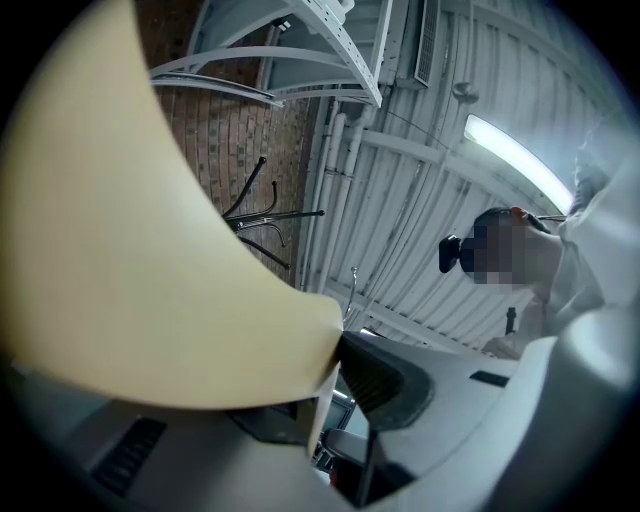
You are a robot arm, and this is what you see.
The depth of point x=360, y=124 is 94.2 cm.
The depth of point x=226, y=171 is 71.8 cm.
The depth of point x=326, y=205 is 140.7 cm.
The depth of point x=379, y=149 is 127.3 cm.
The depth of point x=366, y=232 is 176.0 cm.
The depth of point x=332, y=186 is 135.2 cm.
